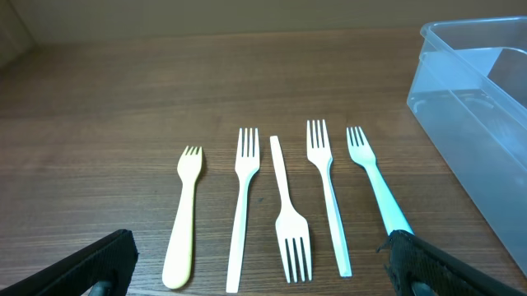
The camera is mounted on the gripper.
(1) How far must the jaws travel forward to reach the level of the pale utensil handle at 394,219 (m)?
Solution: Roughly 0.113 m ahead of the tips.
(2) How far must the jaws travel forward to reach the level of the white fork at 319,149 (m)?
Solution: Roughly 0.203 m ahead of the tips.
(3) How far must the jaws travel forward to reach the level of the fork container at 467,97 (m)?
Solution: Roughly 0.167 m ahead of the tips.
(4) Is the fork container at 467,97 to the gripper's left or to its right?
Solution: I'd say right.
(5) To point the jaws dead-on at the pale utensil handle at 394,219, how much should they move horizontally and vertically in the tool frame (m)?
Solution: Move 0.115 m to the right and 0.087 m down.
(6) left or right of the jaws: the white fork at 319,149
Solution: Right!
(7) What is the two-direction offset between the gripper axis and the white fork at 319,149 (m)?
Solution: The in-plane displacement from the gripper axis to the white fork at 319,149 amounts to 0.063 m to the right and 0.062 m down.
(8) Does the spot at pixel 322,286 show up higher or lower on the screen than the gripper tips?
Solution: In the 2D image, the spot at pixel 322,286 appears lower than the gripper tips.
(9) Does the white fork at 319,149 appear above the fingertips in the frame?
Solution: Yes.
